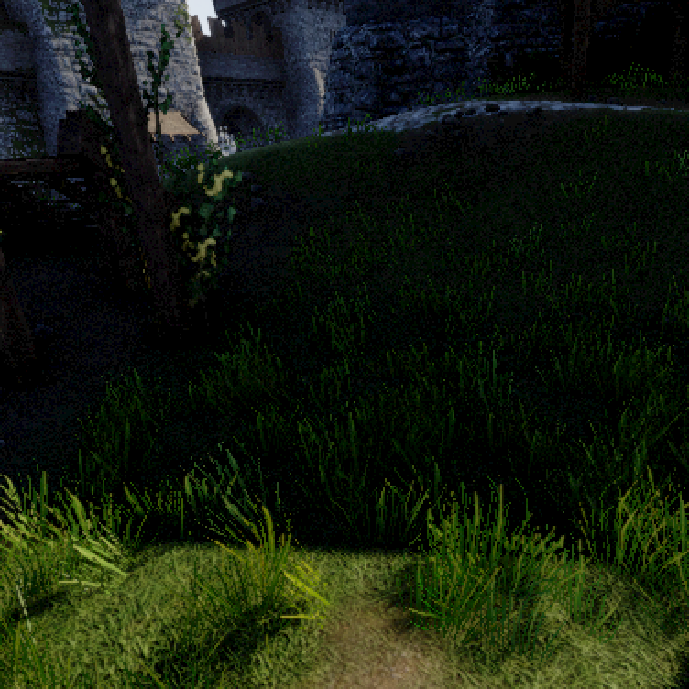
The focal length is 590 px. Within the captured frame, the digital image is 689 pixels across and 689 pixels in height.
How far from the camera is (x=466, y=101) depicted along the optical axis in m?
14.2

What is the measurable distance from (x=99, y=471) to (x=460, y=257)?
647 cm

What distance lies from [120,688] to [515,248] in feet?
25.5

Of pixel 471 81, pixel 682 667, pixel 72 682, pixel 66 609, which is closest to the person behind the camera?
pixel 682 667

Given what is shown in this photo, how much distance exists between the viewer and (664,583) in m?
2.94

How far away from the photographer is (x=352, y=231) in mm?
10799

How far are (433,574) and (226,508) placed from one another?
1.84 metres

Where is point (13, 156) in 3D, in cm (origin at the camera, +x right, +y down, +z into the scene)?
(-1922, -1062, 3898)

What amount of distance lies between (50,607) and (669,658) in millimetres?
3399

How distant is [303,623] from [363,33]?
64.4 ft

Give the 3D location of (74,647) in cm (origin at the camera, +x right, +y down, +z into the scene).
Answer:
(-143, 163, 309)

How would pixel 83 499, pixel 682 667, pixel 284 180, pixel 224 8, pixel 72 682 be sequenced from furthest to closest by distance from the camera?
pixel 224 8 > pixel 284 180 > pixel 83 499 > pixel 72 682 > pixel 682 667

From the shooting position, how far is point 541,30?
18.7 m

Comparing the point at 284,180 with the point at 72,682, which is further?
the point at 284,180

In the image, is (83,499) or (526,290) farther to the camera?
(526,290)

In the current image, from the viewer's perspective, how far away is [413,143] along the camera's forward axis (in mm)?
12183

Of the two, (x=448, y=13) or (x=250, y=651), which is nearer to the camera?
(x=250, y=651)

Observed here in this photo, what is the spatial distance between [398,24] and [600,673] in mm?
20505

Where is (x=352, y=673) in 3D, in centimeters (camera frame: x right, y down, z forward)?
(4, 160, 265)

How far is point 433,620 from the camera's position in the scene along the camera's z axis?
2913 millimetres

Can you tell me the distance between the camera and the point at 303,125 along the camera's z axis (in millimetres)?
52695

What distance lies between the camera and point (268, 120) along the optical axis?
53.4m

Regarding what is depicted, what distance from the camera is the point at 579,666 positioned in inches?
98.3
